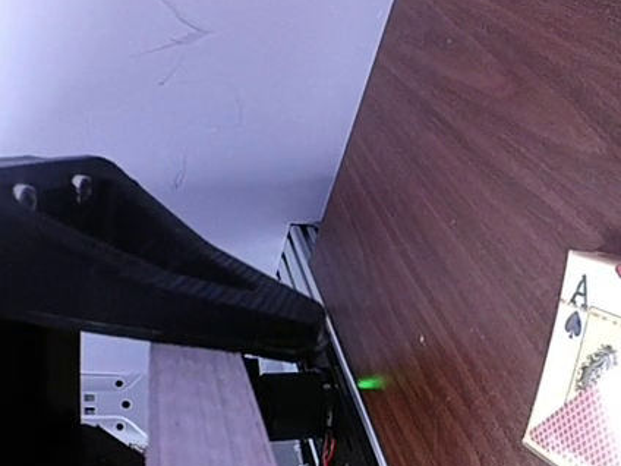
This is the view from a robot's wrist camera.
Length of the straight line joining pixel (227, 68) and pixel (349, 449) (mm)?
358 millimetres
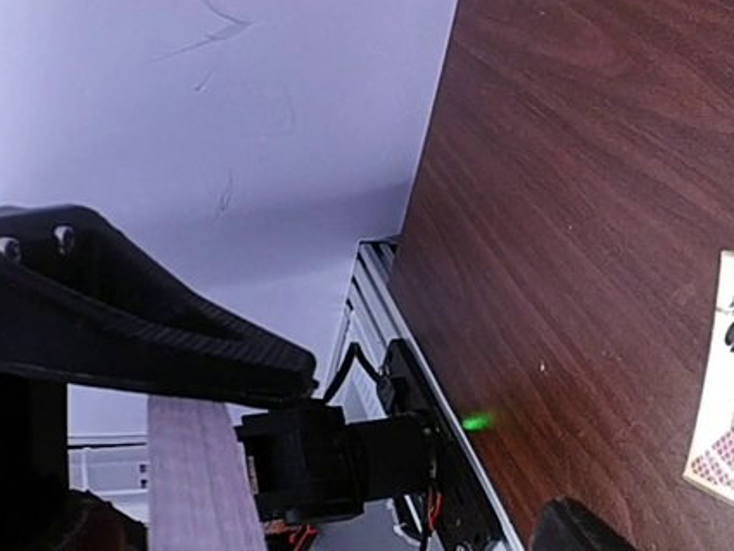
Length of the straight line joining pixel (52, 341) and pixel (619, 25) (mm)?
273 millimetres
